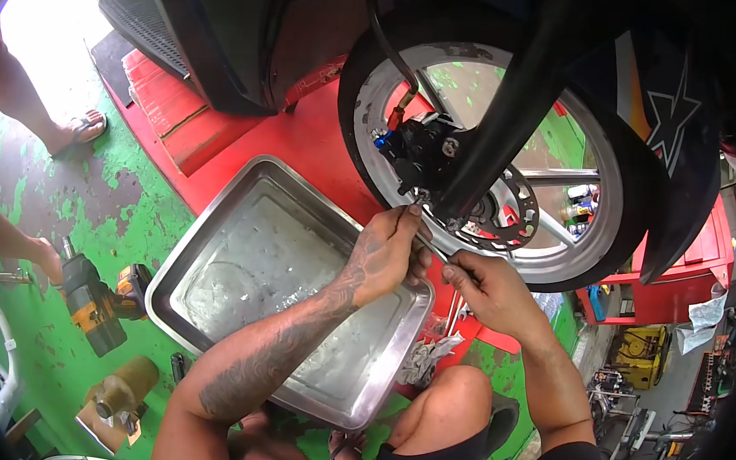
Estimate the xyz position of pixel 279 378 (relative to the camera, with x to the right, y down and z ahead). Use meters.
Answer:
(-0.093, 0.159, 0.243)

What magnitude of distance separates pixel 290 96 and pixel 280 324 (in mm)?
298

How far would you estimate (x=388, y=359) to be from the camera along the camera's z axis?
48.9 cm

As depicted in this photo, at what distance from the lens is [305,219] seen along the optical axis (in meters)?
0.483

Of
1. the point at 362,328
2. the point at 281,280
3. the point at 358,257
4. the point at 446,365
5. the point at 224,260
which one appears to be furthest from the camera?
the point at 446,365

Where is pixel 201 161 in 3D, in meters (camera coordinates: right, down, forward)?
(-0.211, -0.086, 0.286)

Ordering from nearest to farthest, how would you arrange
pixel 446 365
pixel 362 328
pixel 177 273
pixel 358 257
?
1. pixel 358 257
2. pixel 177 273
3. pixel 362 328
4. pixel 446 365

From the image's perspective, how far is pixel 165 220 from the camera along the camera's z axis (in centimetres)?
49.6

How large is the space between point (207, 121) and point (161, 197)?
1.202 ft

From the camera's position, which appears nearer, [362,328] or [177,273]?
[177,273]

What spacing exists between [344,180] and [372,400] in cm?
44.1

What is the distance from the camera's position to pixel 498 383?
883 millimetres

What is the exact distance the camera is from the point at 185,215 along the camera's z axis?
20.03 inches

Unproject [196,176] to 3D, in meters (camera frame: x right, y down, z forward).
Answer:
(-0.313, -0.098, 0.412)

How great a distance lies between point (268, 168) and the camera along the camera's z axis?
0.441m

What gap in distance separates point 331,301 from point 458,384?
1.146 ft

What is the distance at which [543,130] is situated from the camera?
1.272 meters

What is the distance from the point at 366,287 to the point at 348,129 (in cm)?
23.8

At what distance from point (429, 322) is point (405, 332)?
72 millimetres

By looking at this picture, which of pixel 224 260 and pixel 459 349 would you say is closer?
pixel 224 260

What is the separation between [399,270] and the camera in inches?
10.83

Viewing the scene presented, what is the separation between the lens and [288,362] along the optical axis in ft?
0.803

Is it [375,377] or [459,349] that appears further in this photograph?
[459,349]
